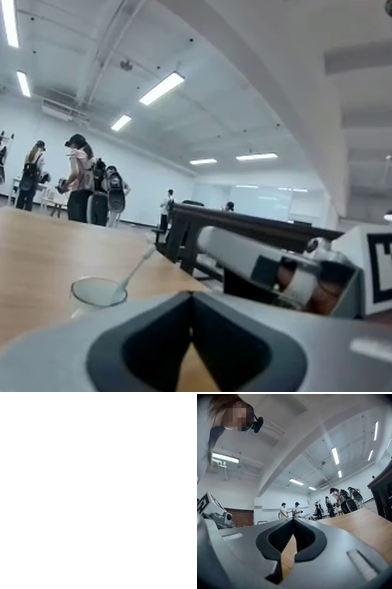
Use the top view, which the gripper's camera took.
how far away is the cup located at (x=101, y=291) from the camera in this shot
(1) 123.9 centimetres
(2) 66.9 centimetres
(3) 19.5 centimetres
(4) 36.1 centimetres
(3)
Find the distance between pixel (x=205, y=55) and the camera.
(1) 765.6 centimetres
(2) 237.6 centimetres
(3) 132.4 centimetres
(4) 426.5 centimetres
(2)
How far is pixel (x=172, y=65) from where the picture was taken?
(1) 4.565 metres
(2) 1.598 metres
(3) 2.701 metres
(3)
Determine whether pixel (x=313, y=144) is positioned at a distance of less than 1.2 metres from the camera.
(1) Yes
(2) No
(2)
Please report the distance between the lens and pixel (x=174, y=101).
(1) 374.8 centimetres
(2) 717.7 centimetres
(1)
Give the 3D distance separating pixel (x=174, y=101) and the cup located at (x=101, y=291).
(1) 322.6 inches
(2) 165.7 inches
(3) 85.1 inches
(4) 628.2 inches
(2)
